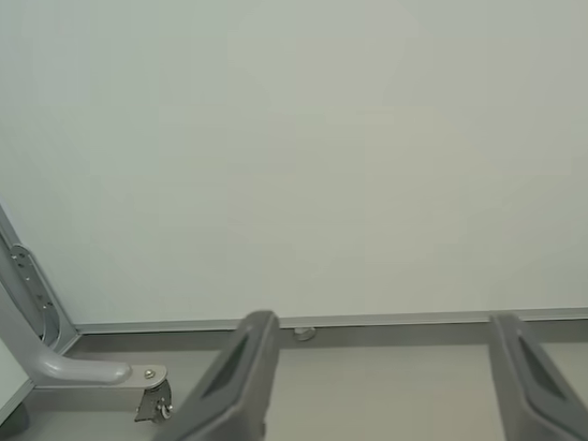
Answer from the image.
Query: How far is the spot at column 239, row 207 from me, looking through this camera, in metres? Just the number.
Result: 0.696
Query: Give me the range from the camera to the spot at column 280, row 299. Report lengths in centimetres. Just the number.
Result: 75.1
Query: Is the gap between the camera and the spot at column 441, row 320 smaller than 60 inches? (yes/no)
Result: Yes.
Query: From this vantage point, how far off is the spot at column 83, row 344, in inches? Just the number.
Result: 35.4
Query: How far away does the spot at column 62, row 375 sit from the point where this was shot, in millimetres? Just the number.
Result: 731
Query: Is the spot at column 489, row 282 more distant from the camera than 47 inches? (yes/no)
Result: No.
